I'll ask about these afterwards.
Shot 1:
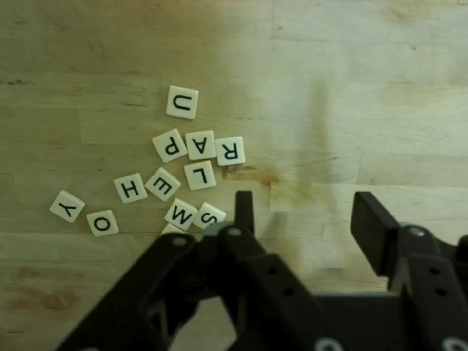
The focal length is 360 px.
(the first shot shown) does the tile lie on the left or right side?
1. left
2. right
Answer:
1.
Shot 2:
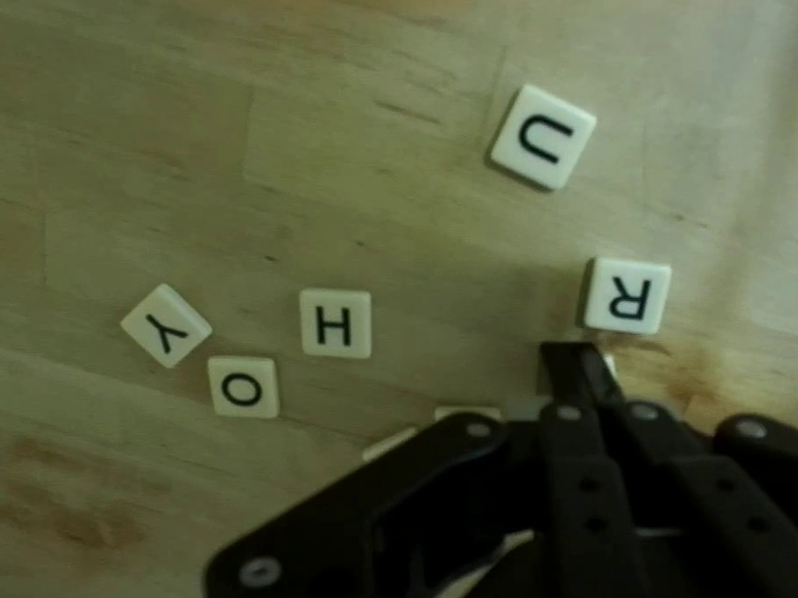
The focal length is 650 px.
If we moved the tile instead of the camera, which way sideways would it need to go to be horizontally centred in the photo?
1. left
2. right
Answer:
1.
